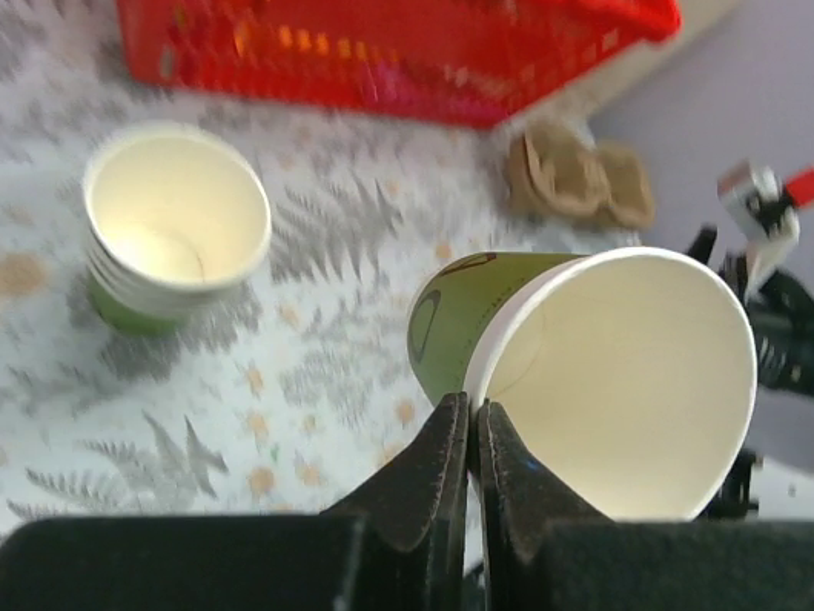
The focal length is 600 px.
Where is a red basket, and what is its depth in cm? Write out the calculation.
Position in the image: (455, 43)
Edge pixels: (125, 45), (628, 45)
Apparent size = 628 − 125 = 503 px
Actual size ≈ 41.3 cm
Depth = focal length × actual size ÷ apparent size = 600 × 41.3 ÷ 503 = 49.3 cm
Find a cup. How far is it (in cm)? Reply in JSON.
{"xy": [175, 201], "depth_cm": 32.0}
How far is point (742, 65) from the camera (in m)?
0.718
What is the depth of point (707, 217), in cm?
80.8
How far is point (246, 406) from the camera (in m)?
0.458
